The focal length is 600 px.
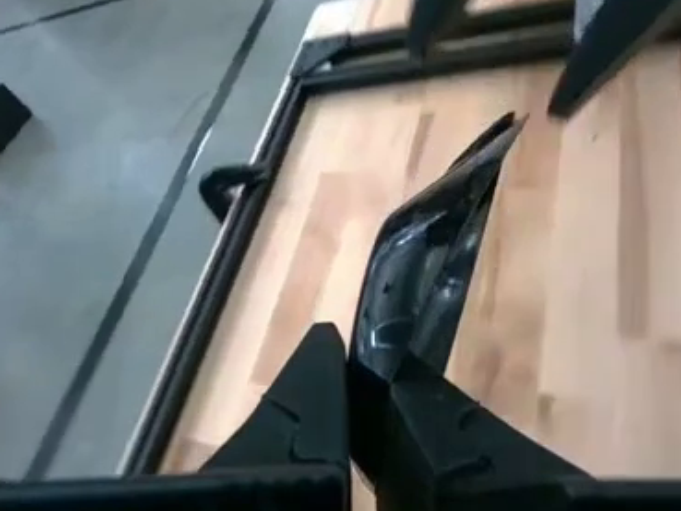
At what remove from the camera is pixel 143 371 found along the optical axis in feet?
5.567

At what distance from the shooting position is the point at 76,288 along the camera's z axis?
2040mm

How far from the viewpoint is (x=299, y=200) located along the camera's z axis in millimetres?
581

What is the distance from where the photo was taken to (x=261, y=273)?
1.785 ft

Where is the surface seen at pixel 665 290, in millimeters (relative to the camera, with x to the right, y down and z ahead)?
(211, 23, 401)

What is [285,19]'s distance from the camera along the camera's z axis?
8.333 ft

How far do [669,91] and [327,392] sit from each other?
1.684 feet

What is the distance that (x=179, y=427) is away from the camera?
1.569 feet

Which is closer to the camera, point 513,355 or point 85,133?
point 513,355

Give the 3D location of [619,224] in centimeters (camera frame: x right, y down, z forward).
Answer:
(20.0, -2.3, 44.1)

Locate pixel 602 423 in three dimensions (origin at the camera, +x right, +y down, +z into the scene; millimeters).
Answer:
(157, 101, 368)

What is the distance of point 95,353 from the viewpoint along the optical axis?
1.820 m

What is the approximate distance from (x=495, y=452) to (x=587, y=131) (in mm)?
487

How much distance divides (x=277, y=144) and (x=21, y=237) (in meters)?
2.138

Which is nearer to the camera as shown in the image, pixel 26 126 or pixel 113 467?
pixel 113 467

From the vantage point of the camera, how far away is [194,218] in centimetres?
200.5

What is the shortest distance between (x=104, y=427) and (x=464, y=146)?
1458 millimetres

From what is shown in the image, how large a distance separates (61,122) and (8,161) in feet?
1.048

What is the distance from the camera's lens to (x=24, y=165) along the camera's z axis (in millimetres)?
2696

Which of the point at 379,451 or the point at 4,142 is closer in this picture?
the point at 379,451

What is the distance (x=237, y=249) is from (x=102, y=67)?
2.810 m

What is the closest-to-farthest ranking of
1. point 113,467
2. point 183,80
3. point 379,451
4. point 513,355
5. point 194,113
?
point 379,451 → point 513,355 → point 113,467 → point 194,113 → point 183,80

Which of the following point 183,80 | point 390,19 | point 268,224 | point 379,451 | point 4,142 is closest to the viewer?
point 379,451
